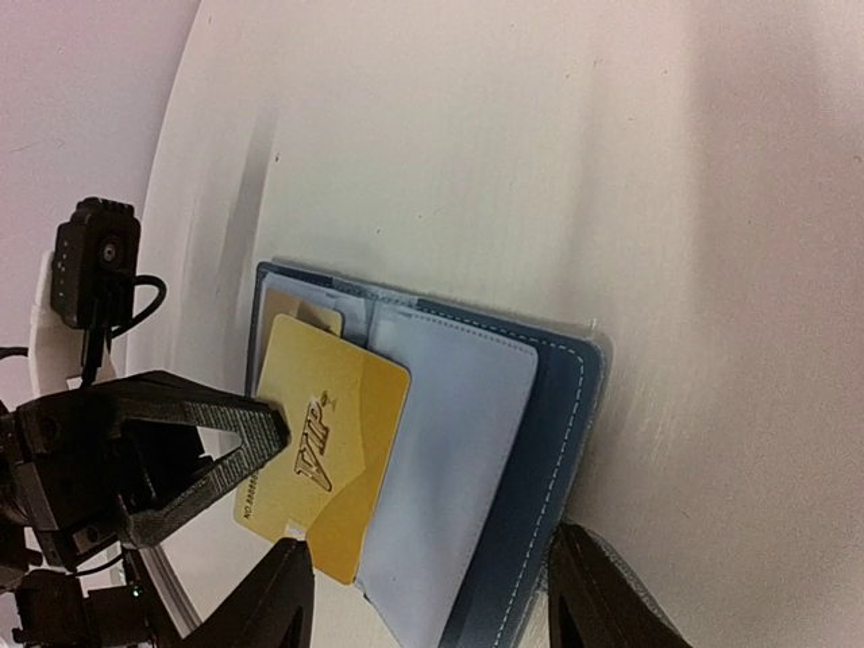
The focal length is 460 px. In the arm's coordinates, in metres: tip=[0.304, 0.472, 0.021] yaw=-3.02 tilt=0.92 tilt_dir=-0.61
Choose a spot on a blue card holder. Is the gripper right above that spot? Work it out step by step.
Blue card holder: pixel (488, 614)
Spot straight below the gripper: (463, 543)
Gap right in the picture: about 0.008 m
Gap up in the picture: about -0.019 m
Picture right, in the arm's axes = (cos(yaw), sin(yaw)) = (cos(-3.02), sin(-3.02)) = (-0.993, -0.121)
Picture up, in the arm's axes = (-sin(yaw), cos(yaw)) = (0.121, -0.993)
Move = gap right * picture right + gap up * picture up = 0.008 * (-0.993, -0.121) + (-0.019) * (0.121, -0.993) = (-0.010, 0.018) m
Target = tip + move = (0.304, 0.472) + (-0.010, 0.018) = (0.294, 0.490) m
Length of the move = sqrt((-0.010)^2 + 0.018^2) = 0.021 m
Lined up (within 0.02 m)? 0.021 >= 0.02, so no
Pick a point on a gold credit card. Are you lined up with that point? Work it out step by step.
Gold credit card: pixel (338, 392)
Spot straight below the gripper: (463, 543)
Gap right in the picture: about -0.047 m
Gap up in the picture: about 0.036 m
Picture right, in the arm's axes = (cos(yaw), sin(yaw)) = (cos(-3.02), sin(-3.02)) = (-0.993, -0.121)
Picture up, in the arm's axes = (-sin(yaw), cos(yaw)) = (0.121, -0.993)
Move = gap right * picture right + gap up * picture up = -0.047 * (-0.993, -0.121) + 0.036 * (0.121, -0.993) = (0.051, -0.030) m
Target = tip + move = (0.304, 0.472) + (0.051, -0.030) = (0.355, 0.442) m
Length of the move = sqrt(0.051^2 + (-0.030)^2) = 0.059 m
Lined up (within 0.02 m)? 0.059 >= 0.02, so no
